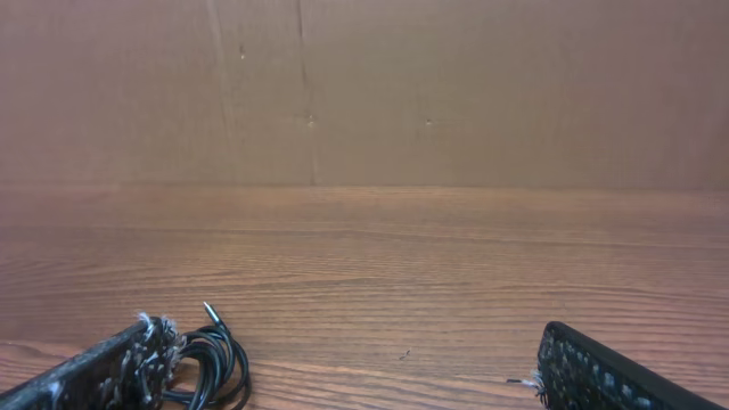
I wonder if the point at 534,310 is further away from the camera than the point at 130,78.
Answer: No.
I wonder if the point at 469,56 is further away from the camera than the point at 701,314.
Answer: Yes.
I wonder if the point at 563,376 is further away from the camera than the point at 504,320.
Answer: No.
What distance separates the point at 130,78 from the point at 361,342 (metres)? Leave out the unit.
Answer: 0.586
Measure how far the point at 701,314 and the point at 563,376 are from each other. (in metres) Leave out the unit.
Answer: 0.369
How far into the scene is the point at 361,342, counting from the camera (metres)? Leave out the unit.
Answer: 0.326
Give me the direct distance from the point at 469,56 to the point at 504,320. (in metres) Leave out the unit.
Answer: 0.374
